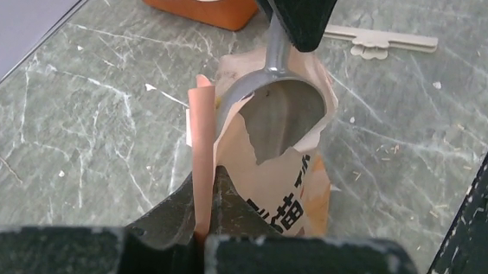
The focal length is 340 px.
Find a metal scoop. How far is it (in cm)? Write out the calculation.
Pixel: (285, 107)
Edges: (244, 75), (318, 121)
Size in the image = sqrt((318 - 244)^2 + (121 - 75)^2) = 87 px
Physical size: about 5.8 cm
Depth = focal length * physical size / size in the image = 340 * 5.8 / 87 = 22.7 cm
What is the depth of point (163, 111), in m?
0.487
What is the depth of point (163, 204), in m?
0.098
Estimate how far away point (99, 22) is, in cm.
63.8
